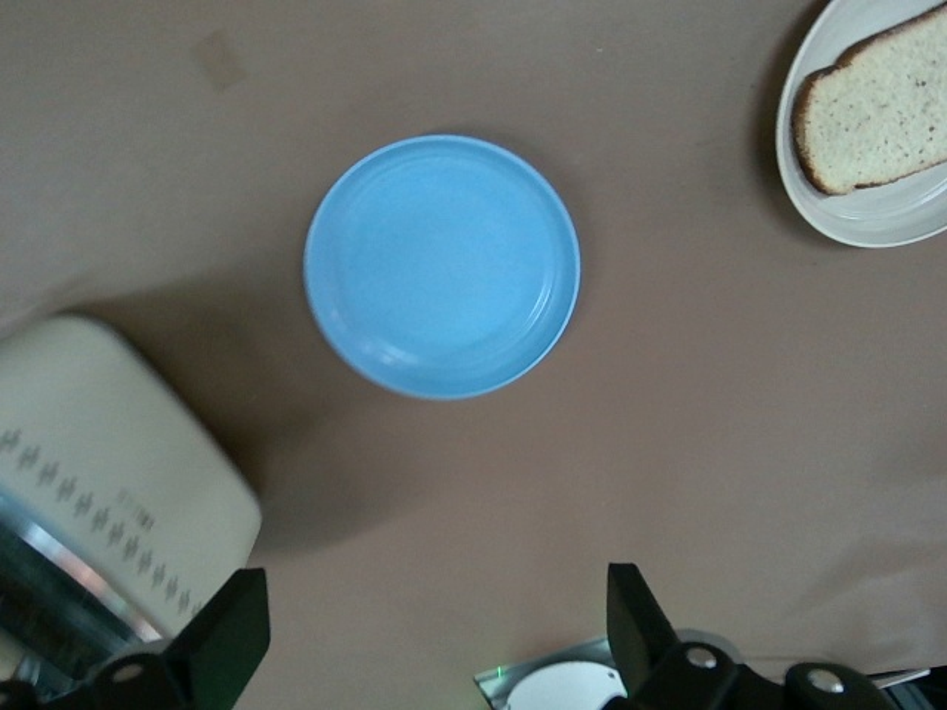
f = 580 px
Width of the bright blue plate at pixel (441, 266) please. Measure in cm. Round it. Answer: 20 cm
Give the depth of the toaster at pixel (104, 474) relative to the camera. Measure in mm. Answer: 360 mm
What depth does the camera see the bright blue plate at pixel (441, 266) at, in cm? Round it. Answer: 43 cm
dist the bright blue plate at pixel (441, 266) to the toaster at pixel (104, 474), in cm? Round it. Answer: 26 cm
